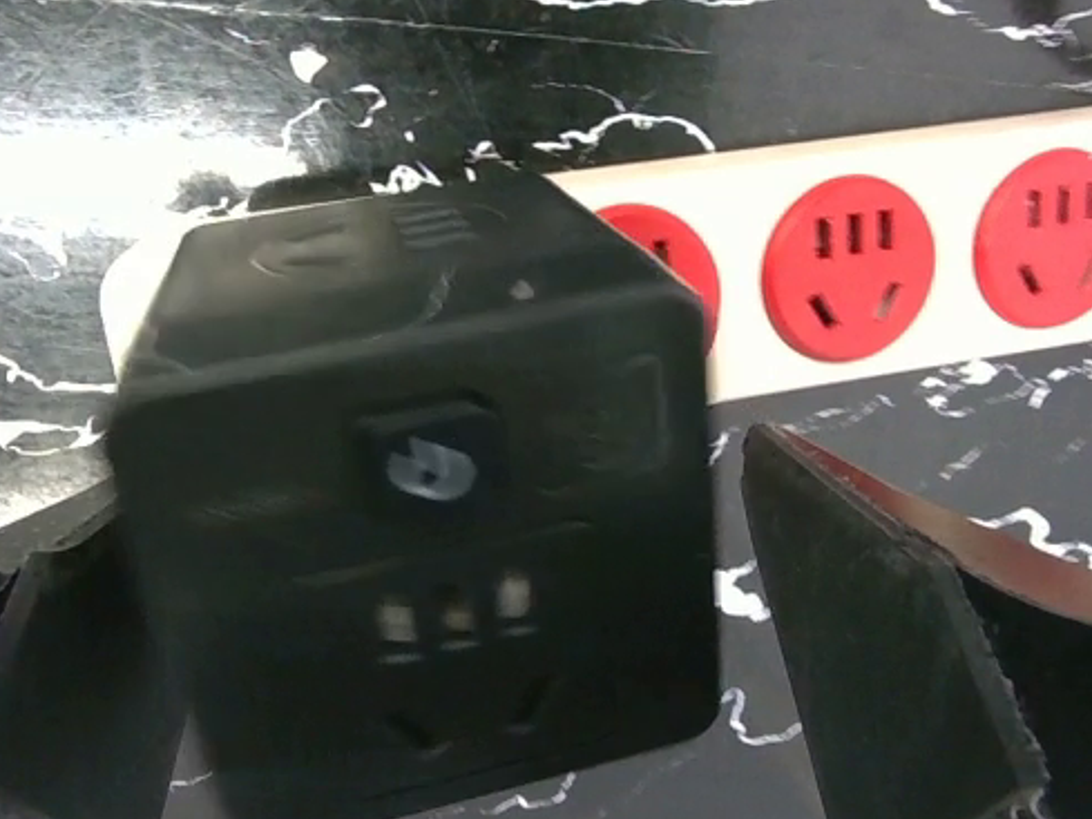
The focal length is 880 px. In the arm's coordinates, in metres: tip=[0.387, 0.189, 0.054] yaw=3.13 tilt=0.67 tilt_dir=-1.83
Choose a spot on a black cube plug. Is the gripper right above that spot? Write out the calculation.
Black cube plug: pixel (407, 442)
Where the gripper would land: (487, 444)
Gap right in the image: about -0.018 m
Gap up in the image: about 0.023 m
Image right, in the arm's axes = (cos(yaw), sin(yaw)) = (cos(3.13), sin(3.13)) = (-1.000, 0.012)
Image up, in the arm's axes = (-sin(yaw), cos(yaw)) = (-0.012, -1.000)
Move = gap right * image right + gap up * image up = -0.018 * (-1.000, 0.012) + 0.023 * (-0.012, -1.000) = (0.018, -0.023) m
Goal = tip + move = (0.387, 0.189) + (0.018, -0.023) = (0.405, 0.166) m
Length of the move = sqrt(0.018^2 + (-0.023)^2) = 0.029 m
Lined up (within 0.02 m)? 0.029 >= 0.02, so no
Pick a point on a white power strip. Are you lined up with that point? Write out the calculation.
White power strip: pixel (735, 197)
Where the gripper would land: (487, 444)
Gap right in the image: about 0.050 m
Gap up in the image: about 0.040 m
Image right, in the arm's axes = (cos(yaw), sin(yaw)) = (cos(3.13), sin(3.13)) = (-1.000, 0.012)
Image up, in the arm's axes = (-sin(yaw), cos(yaw)) = (-0.012, -1.000)
Move = gap right * image right + gap up * image up = 0.050 * (-1.000, 0.012) + 0.040 * (-0.012, -1.000) = (-0.050, -0.039) m
Goal = tip + move = (0.387, 0.189) + (-0.050, -0.039) = (0.337, 0.150) m
Length of the move = sqrt((-0.050)^2 + (-0.039)^2) = 0.063 m
Lined up (within 0.02 m)? 0.063 >= 0.02, so no
